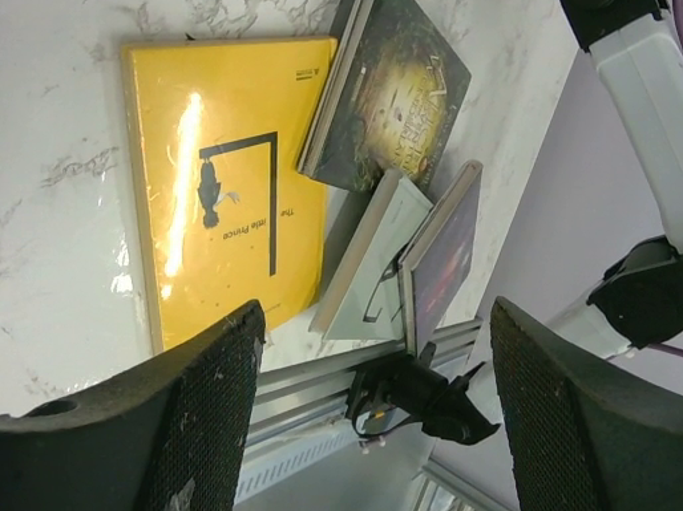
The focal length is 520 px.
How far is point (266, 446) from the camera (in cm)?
49.0
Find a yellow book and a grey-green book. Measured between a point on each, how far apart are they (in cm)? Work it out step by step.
Yellow book: pixel (231, 223), depth ≈ 33.3 cm
Grey-green book: pixel (362, 300), depth ≈ 46.0 cm
Offset in the image plane ≈ 10.2 cm
Depth offset = 46.0 − 33.3 = 12.7 cm
Total distance = √(offset in the image plane² + depth offset²) = √(10.2² + 12.7²) = 16.3 cm
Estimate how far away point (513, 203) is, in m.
0.842
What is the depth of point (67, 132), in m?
0.245
